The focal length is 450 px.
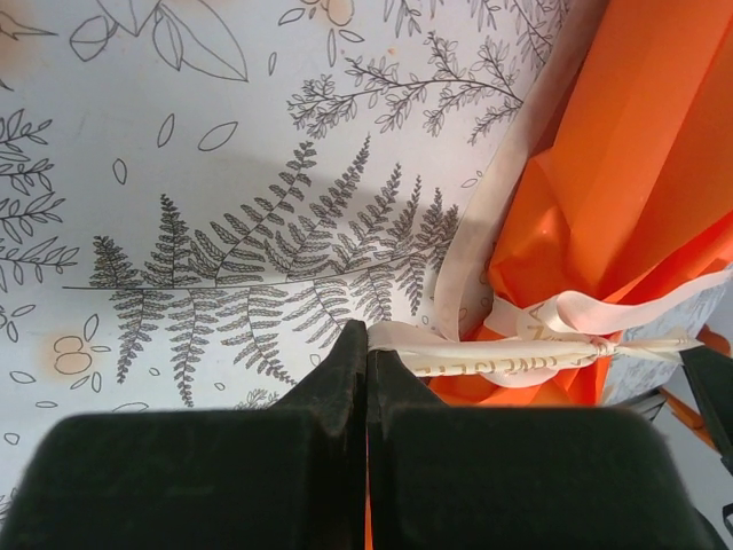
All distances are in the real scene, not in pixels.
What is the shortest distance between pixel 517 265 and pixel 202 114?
0.15 m

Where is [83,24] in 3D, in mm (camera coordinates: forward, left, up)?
(95, 60, 54)

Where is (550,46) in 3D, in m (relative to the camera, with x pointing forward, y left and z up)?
(0.181, -0.077, 0.094)

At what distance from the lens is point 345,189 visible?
0.15 metres

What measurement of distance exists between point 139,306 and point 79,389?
0.03 meters

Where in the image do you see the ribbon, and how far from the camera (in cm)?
(504, 358), 17.8 cm

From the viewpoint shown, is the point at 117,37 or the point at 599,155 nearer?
the point at 117,37

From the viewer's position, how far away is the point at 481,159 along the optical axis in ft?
0.62

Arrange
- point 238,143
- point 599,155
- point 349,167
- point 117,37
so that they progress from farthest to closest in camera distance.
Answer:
point 599,155 > point 349,167 > point 238,143 > point 117,37

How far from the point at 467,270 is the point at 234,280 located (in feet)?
0.39

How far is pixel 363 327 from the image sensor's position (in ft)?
0.46

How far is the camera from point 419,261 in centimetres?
19.6

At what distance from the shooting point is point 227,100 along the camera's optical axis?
119 mm

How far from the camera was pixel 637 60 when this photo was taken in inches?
6.24

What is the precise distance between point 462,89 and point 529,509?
0.16 m

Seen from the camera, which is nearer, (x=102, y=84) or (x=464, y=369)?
(x=102, y=84)

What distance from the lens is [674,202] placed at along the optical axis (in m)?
0.17

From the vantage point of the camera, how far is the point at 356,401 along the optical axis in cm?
8.4
